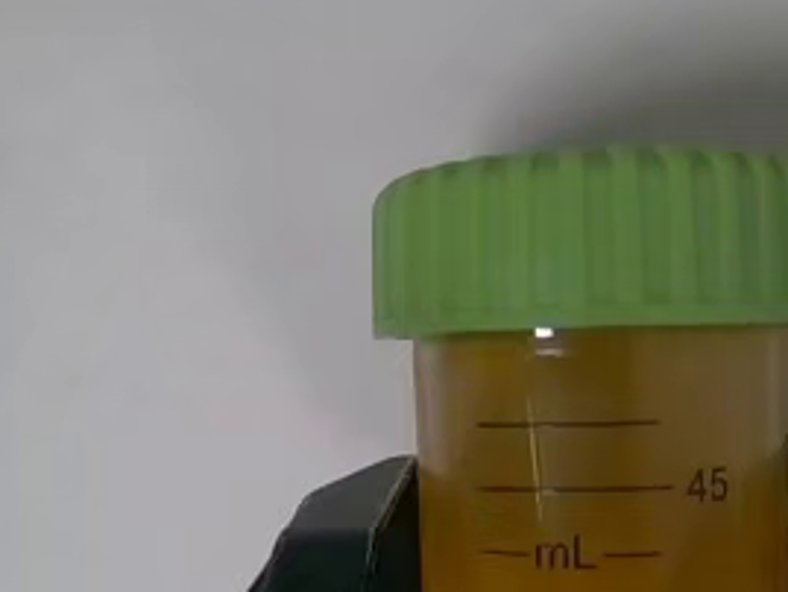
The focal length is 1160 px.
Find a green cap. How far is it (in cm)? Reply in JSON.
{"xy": [581, 238], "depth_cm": 8.0}
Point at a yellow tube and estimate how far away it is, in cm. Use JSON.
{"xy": [607, 564], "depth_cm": 8.4}
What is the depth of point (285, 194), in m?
0.115
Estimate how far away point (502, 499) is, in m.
0.086
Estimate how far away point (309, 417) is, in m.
0.116
